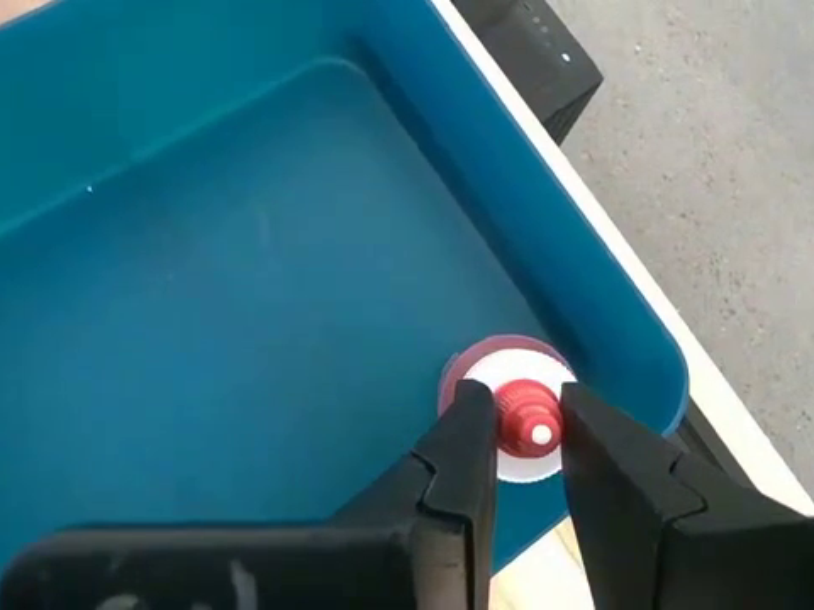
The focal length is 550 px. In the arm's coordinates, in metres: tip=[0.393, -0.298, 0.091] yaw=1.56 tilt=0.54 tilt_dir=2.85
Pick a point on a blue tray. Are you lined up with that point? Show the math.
Blue tray: pixel (255, 210)
Going straight down, the gripper lands at: (526, 402)
Offset right in the image ≈ -0.077 m
Offset up in the image ≈ 0.069 m
Image right, in the arm's axes = (cos(yaw), sin(yaw)) = (cos(1.56), sin(1.56)) = (0.011, 1.000)
Image up, in the arm's axes = (-sin(yaw), cos(yaw)) = (-1.000, 0.011)
Move = offset right · image right + offset up · image up = -0.077 · (0.011, 1.000) + 0.069 · (-1.000, 0.011) = (-0.070, -0.076) m
Goal = tip + move = (0.393, -0.298) + (-0.070, -0.076) = (0.323, -0.374) m
Distance to move = √((-0.070)² + (-0.076)²) = 0.103 m
Lined up (within 0.02 m)? 0.103 ≥ 0.02, so no
